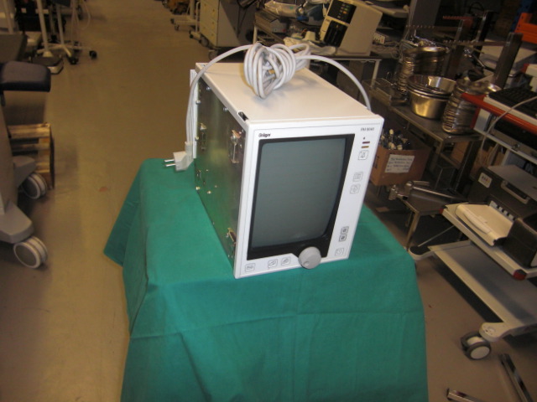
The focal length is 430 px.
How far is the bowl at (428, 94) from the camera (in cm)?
215.5
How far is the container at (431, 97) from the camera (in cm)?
215.5
